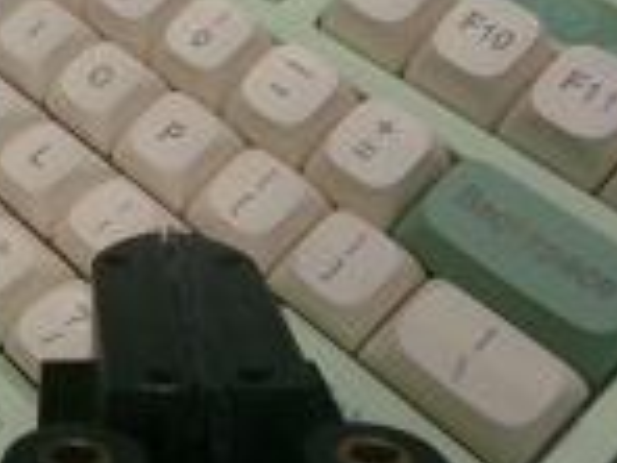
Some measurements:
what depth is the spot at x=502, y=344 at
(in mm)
The spot at x=502, y=344 sits about 138mm away.
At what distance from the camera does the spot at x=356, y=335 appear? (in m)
0.142m from the camera.
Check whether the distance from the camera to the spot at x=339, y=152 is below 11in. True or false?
true
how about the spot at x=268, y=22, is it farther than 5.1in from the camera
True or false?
true
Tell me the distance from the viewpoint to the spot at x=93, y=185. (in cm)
Maybe 15.4cm.
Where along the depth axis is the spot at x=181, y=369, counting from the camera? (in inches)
Depth: 3.1in.
